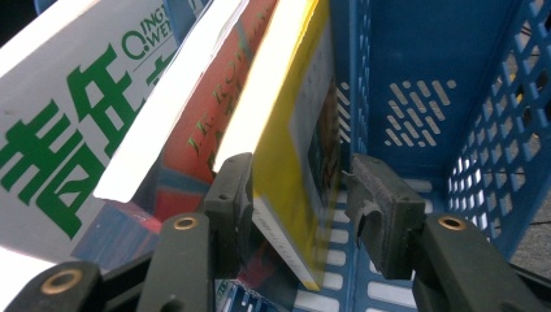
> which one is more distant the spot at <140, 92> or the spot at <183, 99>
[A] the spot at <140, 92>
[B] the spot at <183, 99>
A
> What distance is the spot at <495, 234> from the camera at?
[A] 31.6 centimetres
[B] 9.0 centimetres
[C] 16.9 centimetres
C
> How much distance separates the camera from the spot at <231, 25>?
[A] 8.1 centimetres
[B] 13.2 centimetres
B
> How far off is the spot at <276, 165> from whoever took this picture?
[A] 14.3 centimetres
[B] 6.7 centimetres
A
